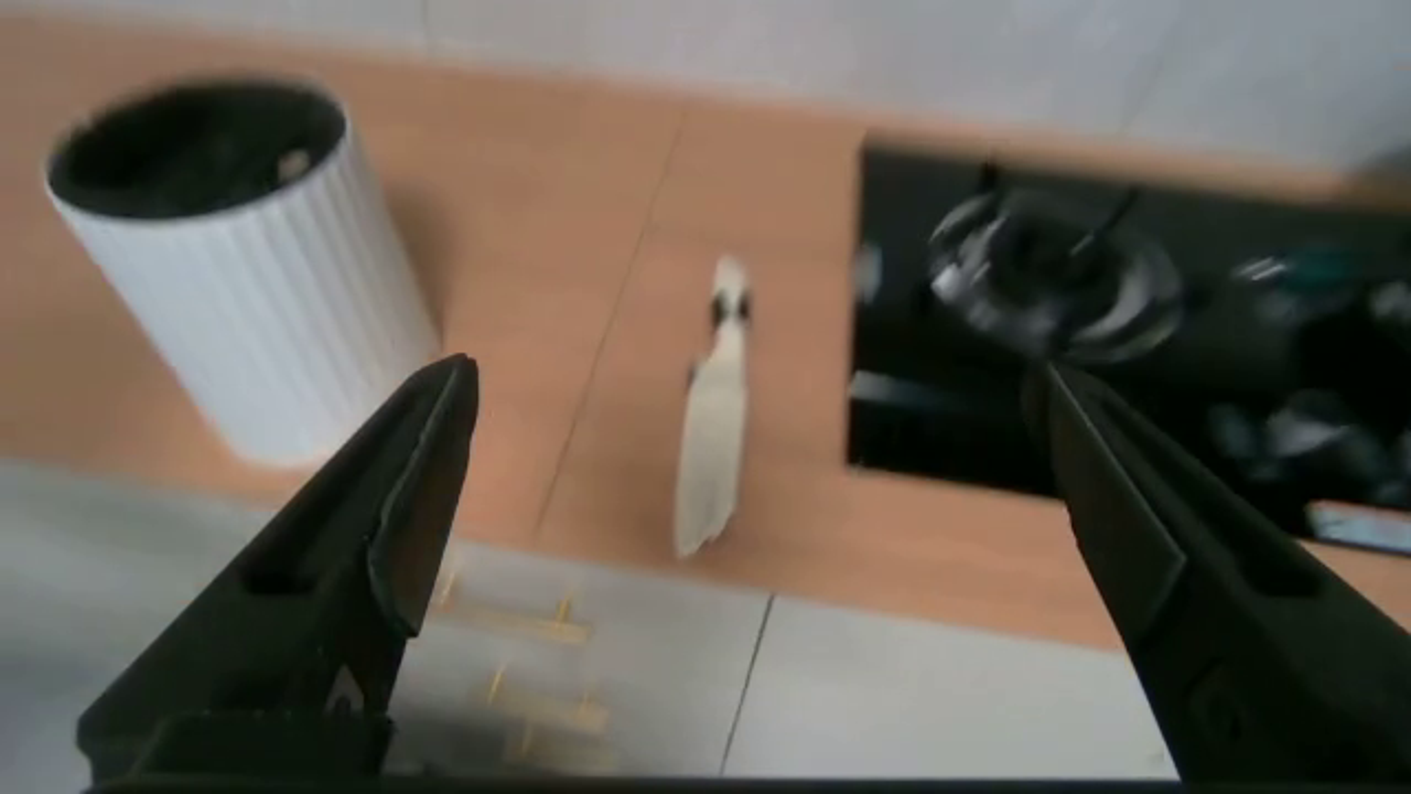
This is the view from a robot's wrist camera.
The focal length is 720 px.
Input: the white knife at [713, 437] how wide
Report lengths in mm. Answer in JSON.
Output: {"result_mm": 42}
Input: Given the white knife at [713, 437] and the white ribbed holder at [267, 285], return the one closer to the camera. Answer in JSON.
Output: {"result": "white ribbed holder"}
